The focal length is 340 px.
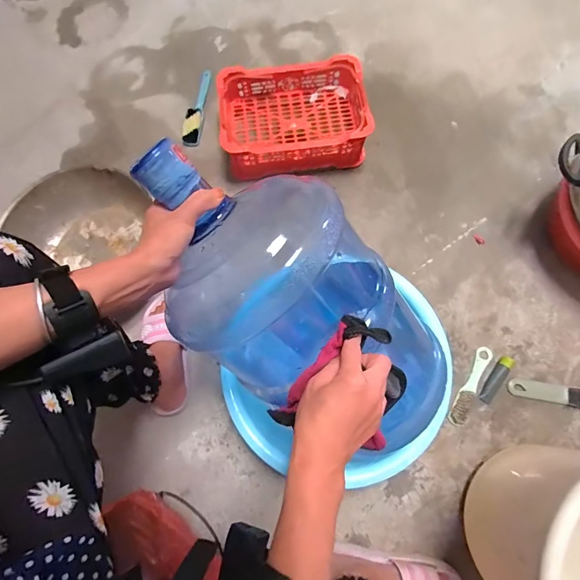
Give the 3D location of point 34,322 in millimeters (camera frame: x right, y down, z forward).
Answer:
(-210, 26, 283)

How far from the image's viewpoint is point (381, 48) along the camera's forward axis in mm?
926

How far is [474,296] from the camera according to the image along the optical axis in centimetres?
71.2

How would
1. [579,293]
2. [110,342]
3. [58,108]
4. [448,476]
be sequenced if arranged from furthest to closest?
1. [58,108]
2. [579,293]
3. [448,476]
4. [110,342]

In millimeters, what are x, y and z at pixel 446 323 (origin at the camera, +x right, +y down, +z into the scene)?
(321, 69, 703)

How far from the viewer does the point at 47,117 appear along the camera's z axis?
2.901 ft

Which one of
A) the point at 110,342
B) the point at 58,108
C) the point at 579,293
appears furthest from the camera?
the point at 58,108

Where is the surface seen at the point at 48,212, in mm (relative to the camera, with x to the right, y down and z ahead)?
(-546, -177, 776)

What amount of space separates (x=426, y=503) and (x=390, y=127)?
0.823m

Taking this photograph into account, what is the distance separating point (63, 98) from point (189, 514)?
102.9 cm

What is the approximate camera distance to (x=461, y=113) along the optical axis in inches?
33.53

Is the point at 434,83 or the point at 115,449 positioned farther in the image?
the point at 434,83

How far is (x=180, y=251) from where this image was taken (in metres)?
0.349

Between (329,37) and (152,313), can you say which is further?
(329,37)

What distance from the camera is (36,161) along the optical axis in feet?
3.087

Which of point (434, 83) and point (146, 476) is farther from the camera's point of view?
point (434, 83)

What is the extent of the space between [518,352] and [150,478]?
741 millimetres

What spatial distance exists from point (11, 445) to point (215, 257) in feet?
0.916

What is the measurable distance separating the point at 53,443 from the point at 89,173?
0.603 m

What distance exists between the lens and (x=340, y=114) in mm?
816

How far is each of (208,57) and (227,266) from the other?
77.9 centimetres

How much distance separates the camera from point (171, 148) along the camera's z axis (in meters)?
0.345

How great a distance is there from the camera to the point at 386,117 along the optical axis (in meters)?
0.854
